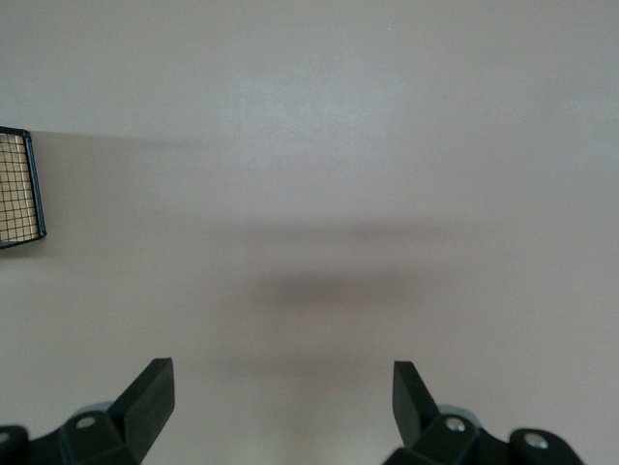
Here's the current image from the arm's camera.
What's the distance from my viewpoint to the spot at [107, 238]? 55.8 cm
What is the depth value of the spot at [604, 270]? 55.7 cm
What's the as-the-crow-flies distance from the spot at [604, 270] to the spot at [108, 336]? 76.9 cm
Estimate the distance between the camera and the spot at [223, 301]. 57.3 cm
